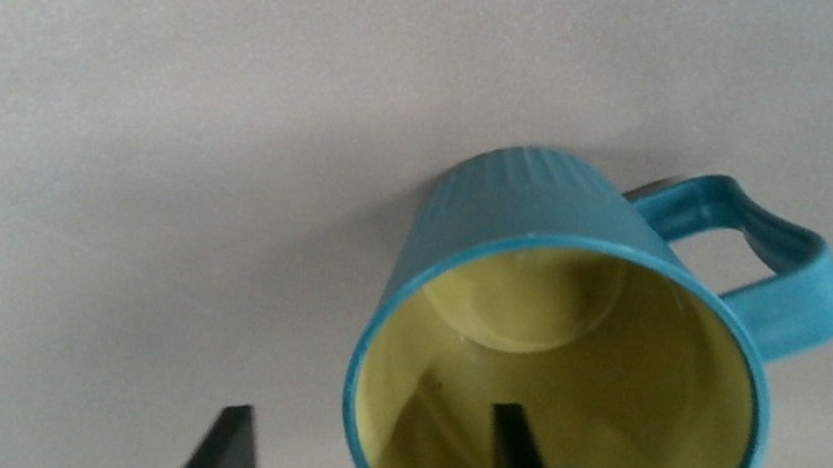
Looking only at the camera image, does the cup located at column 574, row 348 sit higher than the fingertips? yes
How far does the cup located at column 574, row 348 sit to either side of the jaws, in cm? right 6.2 cm
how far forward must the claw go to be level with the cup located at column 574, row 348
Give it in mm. 39 mm
